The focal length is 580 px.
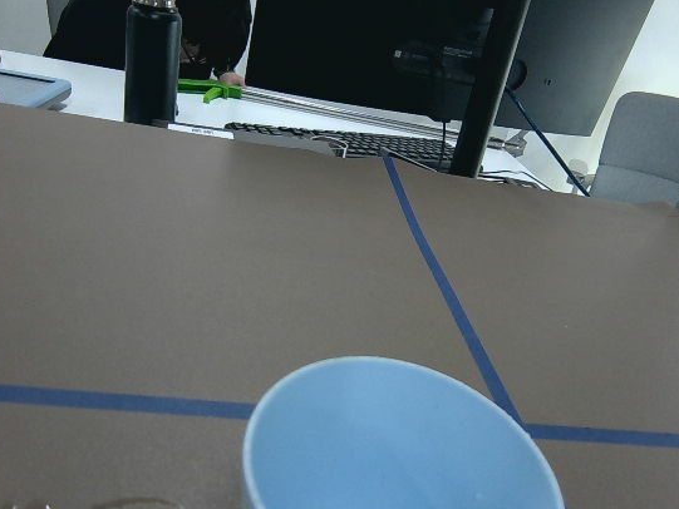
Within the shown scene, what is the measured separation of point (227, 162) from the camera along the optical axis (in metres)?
0.543

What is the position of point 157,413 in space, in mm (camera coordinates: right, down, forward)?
(-78, 68, 248)

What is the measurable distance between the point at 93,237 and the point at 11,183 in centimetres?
9.8

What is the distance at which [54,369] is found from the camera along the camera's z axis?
0.853 ft

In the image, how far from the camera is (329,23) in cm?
67.3

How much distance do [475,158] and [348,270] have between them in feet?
1.213

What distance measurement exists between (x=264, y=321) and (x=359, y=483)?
0.487 feet

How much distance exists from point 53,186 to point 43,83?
22.67 inches

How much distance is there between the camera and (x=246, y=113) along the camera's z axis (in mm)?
1081

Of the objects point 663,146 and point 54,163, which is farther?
point 663,146

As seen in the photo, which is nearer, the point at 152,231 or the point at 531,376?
the point at 531,376

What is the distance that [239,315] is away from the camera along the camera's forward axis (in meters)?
0.325

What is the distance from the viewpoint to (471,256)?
1.505 ft

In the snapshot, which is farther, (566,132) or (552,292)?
(566,132)

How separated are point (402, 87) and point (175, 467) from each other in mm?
605

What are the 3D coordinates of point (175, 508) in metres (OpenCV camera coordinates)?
(-0.059, 0.092, 0.209)

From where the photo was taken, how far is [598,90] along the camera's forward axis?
822 millimetres

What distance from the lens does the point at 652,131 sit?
1792 mm

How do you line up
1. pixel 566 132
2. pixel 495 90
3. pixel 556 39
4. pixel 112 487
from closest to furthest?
pixel 112 487 < pixel 495 90 < pixel 556 39 < pixel 566 132

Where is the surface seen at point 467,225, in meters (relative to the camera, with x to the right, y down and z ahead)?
(0.115, -0.026, 0.518)

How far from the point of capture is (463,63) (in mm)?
734

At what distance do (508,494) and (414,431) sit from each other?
1.24 inches

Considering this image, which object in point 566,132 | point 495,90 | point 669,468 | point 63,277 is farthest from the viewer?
point 566,132
